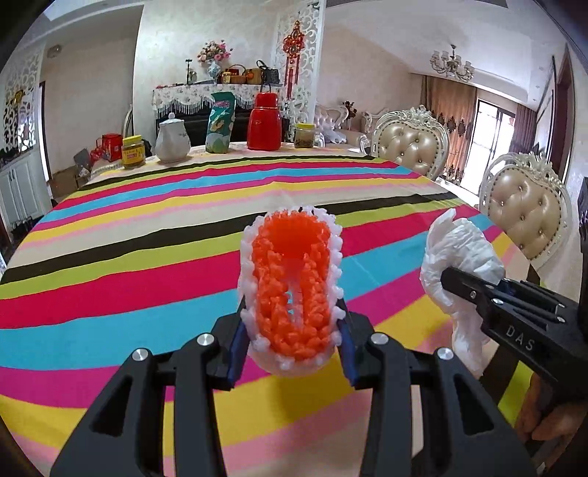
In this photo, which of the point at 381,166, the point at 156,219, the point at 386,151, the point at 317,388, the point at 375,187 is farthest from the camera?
the point at 386,151

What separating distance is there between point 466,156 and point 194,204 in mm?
5556

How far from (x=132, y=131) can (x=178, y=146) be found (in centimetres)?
220.5

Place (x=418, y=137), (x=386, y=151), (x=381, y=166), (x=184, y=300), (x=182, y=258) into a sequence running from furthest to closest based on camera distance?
(x=386, y=151), (x=418, y=137), (x=381, y=166), (x=182, y=258), (x=184, y=300)

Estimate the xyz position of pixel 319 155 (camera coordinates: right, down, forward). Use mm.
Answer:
(99, -341, 842)

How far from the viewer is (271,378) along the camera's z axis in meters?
0.159

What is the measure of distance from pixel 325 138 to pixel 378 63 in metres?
2.506

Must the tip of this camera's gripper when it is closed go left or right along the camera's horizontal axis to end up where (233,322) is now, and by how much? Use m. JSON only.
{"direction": "left", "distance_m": 0.025}

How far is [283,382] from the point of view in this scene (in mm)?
157

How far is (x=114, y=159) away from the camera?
74.88 inches

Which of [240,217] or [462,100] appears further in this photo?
[462,100]

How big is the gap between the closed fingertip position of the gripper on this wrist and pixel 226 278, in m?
0.145

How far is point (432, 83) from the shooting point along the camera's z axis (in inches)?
144.85

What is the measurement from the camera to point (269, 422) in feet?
0.414

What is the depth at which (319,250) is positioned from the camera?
116 millimetres

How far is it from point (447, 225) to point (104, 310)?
351mm

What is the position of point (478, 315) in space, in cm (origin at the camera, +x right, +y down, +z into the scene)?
(14.4, 5.8, 12.5)

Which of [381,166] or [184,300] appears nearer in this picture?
[184,300]

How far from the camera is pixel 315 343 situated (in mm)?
87

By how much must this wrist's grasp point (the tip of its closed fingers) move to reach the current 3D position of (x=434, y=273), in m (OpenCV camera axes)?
(0.117, -0.008, 0.030)

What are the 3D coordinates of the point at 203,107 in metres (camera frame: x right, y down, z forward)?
(-0.977, -1.459, 2.003)

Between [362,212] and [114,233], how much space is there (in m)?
0.467

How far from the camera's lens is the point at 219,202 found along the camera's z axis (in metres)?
0.418

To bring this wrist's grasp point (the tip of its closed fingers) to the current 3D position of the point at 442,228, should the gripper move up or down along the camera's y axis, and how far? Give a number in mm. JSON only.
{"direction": "up", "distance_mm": 45}

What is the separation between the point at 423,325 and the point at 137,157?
2.885 ft

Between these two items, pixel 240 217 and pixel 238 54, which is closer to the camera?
pixel 240 217

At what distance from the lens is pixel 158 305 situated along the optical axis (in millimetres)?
204
